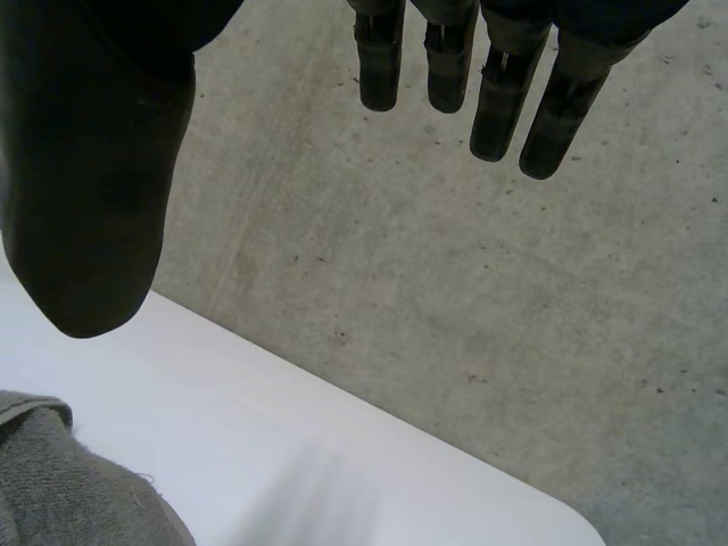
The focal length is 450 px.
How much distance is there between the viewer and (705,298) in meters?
0.590

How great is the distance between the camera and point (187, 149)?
27.50 inches

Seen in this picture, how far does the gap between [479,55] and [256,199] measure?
37.9 cm

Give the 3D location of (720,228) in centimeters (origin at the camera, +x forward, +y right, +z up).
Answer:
(57.8, 47.0, 5.4)

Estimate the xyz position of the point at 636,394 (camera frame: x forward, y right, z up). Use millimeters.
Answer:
(618, 385, -174)

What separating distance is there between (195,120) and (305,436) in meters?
0.496

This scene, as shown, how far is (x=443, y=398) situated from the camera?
66.7 centimetres

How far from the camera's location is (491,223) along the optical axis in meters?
0.628

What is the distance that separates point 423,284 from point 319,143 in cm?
25.7

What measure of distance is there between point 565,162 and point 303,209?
1.227ft

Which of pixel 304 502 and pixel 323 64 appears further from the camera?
pixel 323 64

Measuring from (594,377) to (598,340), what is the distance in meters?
0.053

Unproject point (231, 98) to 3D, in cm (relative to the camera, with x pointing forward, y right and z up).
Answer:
(67.5, -19.4, 25.8)

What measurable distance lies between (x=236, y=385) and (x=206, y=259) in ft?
0.749

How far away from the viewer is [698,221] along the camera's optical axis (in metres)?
0.582

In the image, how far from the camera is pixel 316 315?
0.688 m

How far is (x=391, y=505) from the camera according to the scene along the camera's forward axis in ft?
1.615

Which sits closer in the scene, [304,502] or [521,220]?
[304,502]

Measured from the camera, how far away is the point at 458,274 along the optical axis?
644mm

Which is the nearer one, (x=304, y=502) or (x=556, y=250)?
(x=304, y=502)

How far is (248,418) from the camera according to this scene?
525mm
